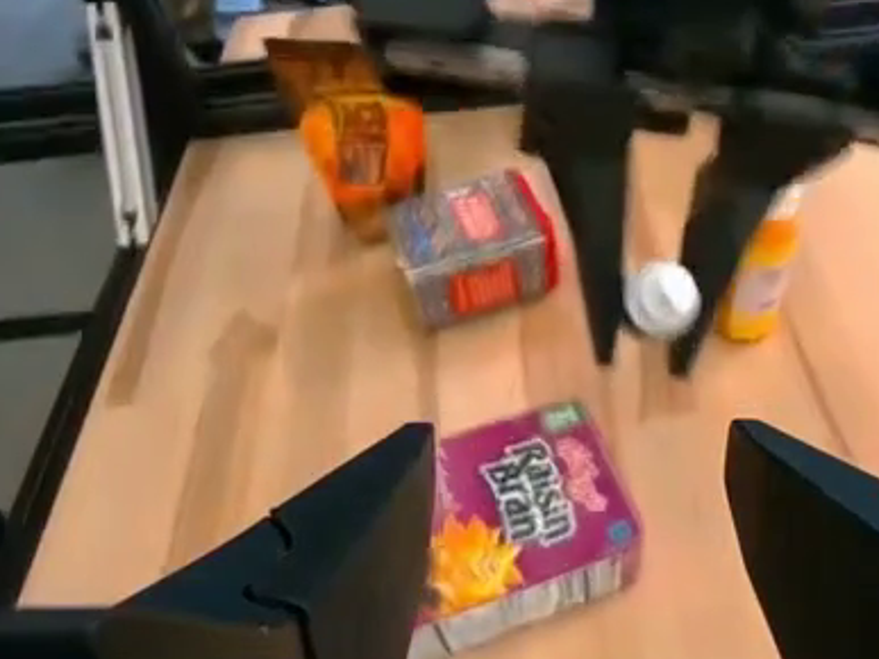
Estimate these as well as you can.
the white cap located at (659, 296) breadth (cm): 1.8
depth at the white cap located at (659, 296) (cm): 18.5
